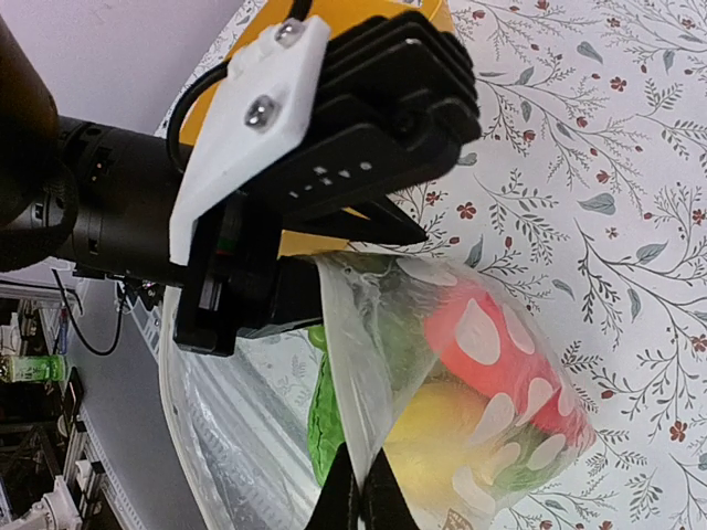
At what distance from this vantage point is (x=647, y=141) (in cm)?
25.2

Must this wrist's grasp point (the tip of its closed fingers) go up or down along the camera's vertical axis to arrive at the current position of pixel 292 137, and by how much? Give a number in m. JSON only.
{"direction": "up", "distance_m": 0.076}

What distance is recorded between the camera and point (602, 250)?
0.27 metres

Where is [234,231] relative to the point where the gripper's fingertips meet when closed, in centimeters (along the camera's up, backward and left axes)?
(6.3, -2.5, 4.0)

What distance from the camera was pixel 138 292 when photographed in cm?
54.9

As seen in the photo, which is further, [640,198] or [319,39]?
[640,198]

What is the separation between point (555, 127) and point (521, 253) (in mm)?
122

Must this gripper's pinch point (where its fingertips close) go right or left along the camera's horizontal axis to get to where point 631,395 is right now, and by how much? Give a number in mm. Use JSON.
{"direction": "right", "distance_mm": 225}

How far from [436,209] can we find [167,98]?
0.59 meters

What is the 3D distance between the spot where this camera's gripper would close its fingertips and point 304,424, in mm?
316

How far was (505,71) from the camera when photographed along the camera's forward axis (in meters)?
0.32

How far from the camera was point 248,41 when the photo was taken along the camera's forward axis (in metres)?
0.35

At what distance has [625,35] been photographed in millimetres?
262

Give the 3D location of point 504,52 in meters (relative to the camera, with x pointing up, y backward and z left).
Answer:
(0.217, -0.326, -0.154)

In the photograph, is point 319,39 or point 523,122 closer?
point 319,39

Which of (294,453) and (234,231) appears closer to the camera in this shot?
(234,231)

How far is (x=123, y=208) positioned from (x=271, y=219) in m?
0.05

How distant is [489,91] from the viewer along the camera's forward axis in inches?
12.98

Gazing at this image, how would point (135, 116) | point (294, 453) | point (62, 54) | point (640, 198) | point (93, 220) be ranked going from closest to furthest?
point (93, 220)
point (640, 198)
point (294, 453)
point (62, 54)
point (135, 116)

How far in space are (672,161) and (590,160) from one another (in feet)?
0.26

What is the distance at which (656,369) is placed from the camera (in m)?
0.23

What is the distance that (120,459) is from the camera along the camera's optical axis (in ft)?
1.85

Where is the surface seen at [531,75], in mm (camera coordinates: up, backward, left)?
(183, -310, -173)

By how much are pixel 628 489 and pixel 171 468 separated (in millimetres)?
596

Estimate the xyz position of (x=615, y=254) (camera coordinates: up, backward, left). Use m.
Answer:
(0.007, -0.261, -0.216)

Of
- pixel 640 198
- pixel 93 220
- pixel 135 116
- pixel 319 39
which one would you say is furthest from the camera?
pixel 135 116

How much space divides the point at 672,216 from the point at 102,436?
963 mm
